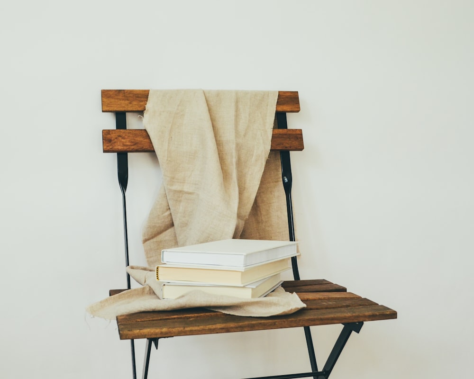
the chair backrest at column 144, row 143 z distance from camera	1.42 metres
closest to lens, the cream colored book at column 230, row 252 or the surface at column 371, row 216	the cream colored book at column 230, row 252
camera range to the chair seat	1.10 metres
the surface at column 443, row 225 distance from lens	1.62 metres
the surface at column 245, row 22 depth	1.55 metres
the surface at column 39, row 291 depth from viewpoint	1.40 metres
